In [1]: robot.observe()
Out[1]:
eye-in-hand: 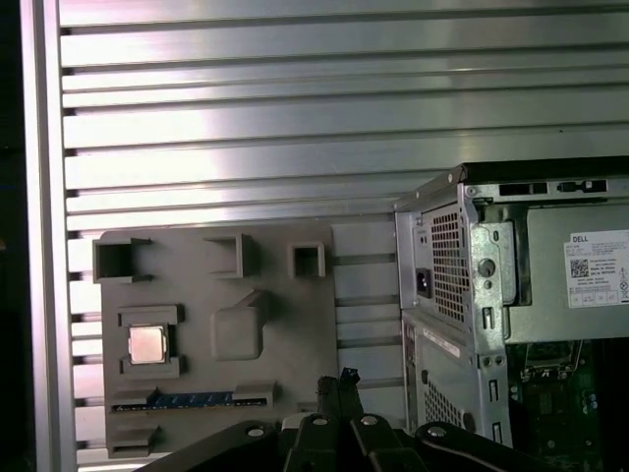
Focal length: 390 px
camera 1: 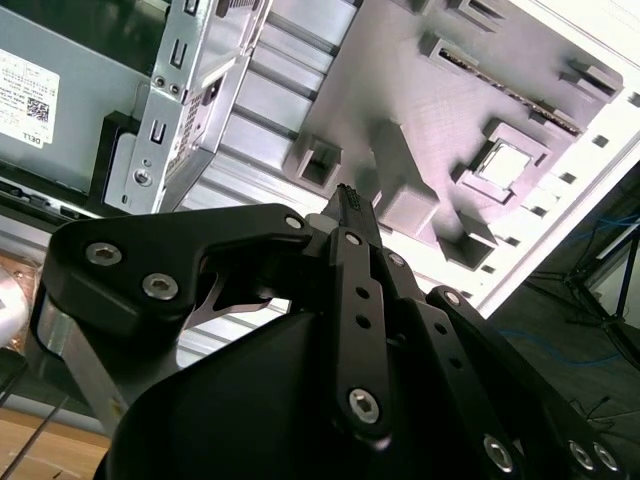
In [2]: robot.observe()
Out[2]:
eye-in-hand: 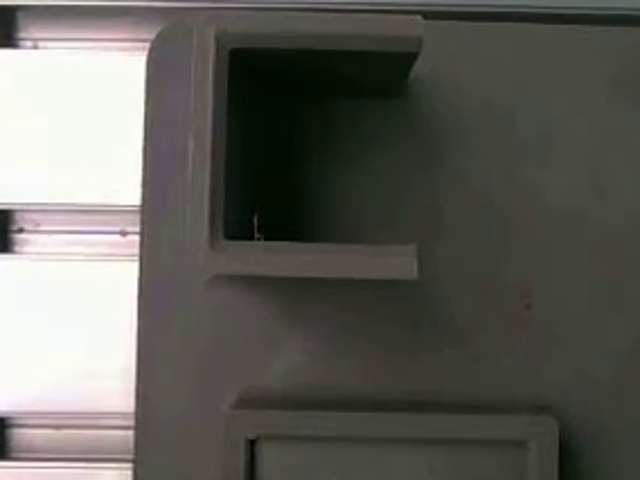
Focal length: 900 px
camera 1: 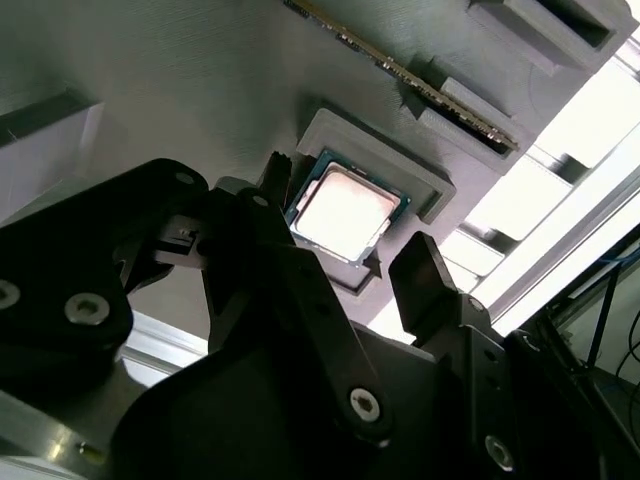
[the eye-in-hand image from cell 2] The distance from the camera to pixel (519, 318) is 0.17 m.
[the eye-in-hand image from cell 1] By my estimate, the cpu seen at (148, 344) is 0.35 m from the camera.
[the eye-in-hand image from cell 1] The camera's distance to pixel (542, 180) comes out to 0.21 m.
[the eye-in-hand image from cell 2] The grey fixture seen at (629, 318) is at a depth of 0.17 m.
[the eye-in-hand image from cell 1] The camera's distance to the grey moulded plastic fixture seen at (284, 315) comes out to 0.37 m.
